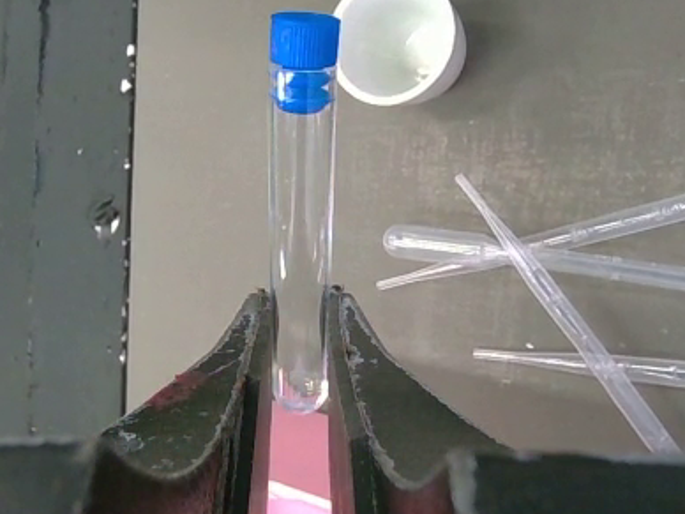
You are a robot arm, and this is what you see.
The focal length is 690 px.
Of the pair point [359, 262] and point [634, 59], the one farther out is point [359, 262].
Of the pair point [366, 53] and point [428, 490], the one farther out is point [366, 53].
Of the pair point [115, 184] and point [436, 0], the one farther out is point [115, 184].
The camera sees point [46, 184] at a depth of 35.3cm.
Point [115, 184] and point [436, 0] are 18.8cm apart.
